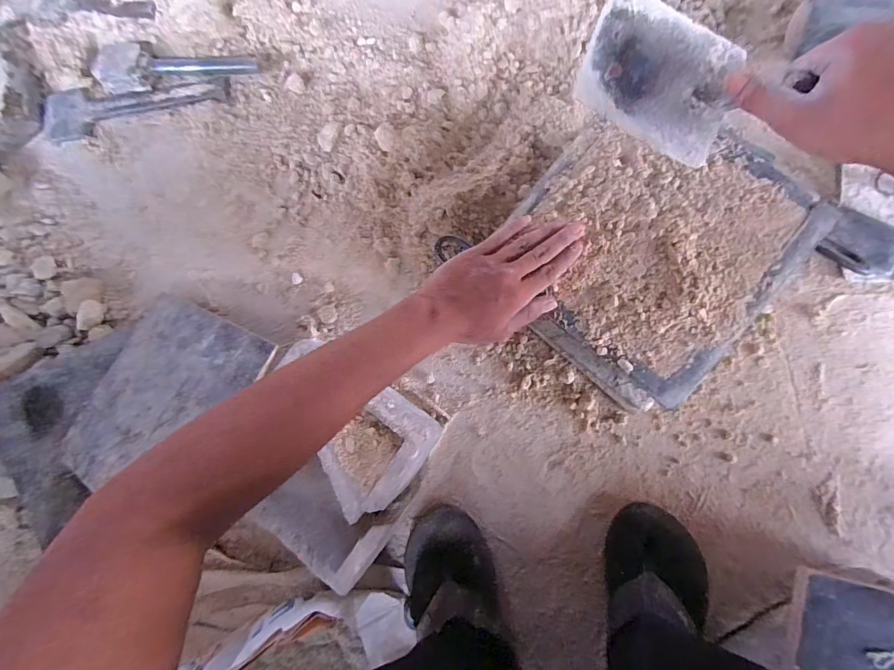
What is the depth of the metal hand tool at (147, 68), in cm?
62.6
